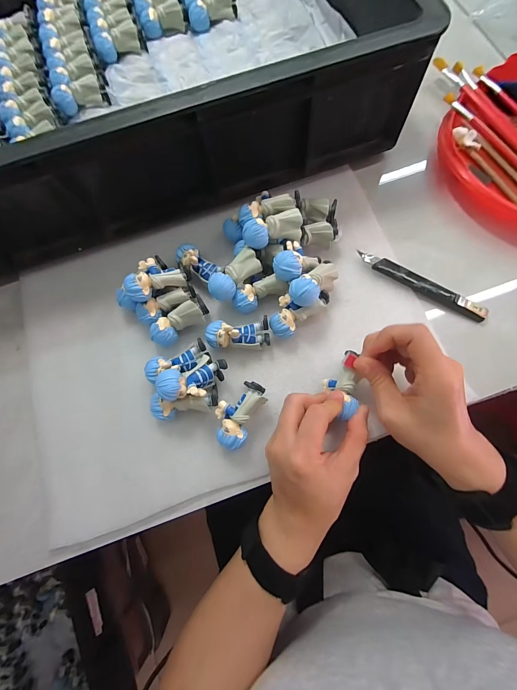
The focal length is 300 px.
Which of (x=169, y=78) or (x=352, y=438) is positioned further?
(x=169, y=78)

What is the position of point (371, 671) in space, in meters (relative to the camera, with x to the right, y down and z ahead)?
(0.079, 0.230, 0.211)

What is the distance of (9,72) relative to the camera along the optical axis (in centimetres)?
36.4

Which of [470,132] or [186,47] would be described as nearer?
[470,132]

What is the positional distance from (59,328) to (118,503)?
0.190 meters

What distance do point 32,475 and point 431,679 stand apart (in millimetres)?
350

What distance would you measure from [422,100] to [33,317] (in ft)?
1.780

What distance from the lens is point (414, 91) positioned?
0.999ft

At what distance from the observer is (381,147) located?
0.357m

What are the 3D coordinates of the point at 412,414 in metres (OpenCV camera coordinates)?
(0.114, 0.051, 0.222)

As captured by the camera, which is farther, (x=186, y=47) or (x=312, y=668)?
(x=186, y=47)

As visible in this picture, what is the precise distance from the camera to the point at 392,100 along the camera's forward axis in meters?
0.310

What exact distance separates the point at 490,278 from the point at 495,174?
0.441ft

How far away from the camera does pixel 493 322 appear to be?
1.002 feet

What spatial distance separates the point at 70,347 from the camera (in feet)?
1.041

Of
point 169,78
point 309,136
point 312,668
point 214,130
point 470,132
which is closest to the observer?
point 312,668

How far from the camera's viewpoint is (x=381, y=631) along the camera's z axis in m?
0.246

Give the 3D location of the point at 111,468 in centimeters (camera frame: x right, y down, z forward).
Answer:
(-13.8, 11.6, 28.2)

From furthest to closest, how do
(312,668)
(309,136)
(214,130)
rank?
(309,136) > (214,130) > (312,668)

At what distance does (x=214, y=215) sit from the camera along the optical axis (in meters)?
0.360

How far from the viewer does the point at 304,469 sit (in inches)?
8.47

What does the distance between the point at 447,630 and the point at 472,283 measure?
0.306m

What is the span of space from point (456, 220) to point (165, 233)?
1.103 ft
